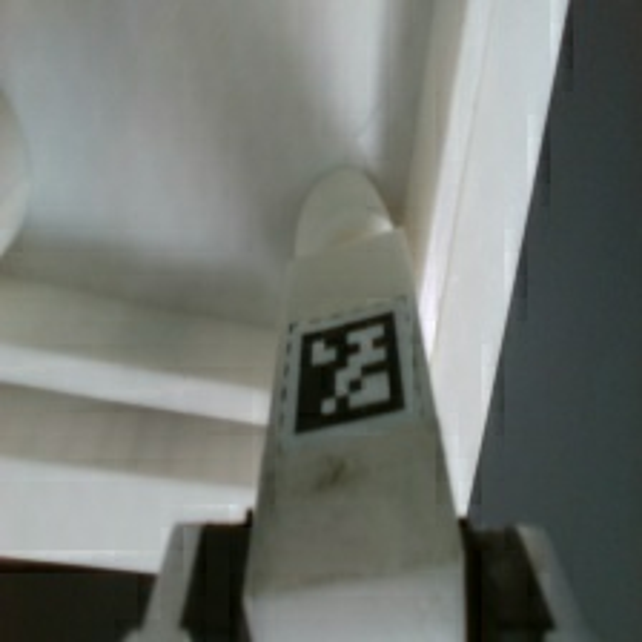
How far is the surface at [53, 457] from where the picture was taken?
Roughly 13.2 centimetres.
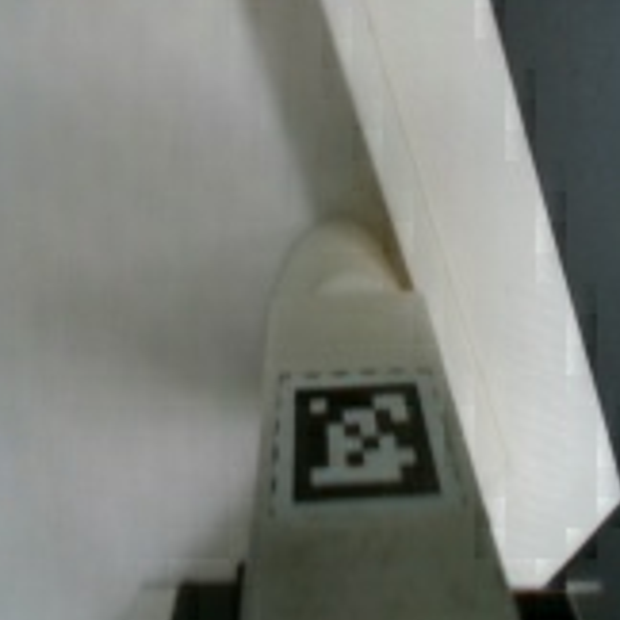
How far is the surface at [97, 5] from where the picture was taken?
Roughly 13.4 centimetres.
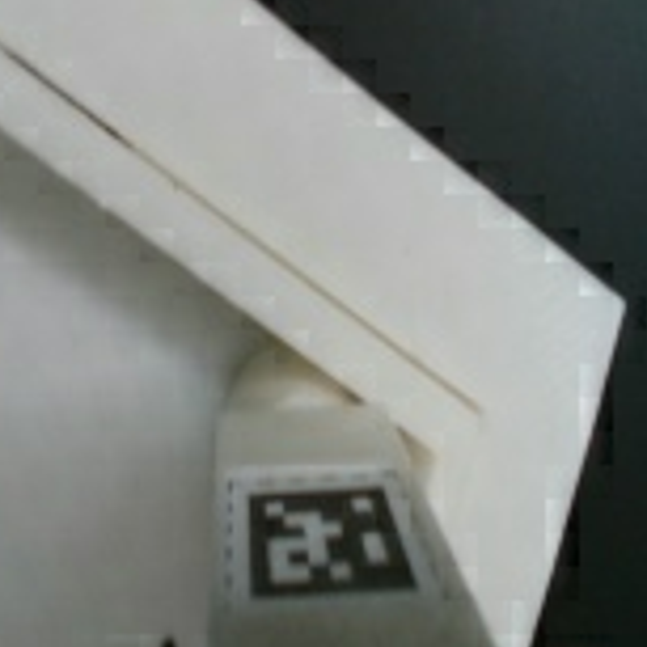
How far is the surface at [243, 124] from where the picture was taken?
Roughly 11.1 centimetres.
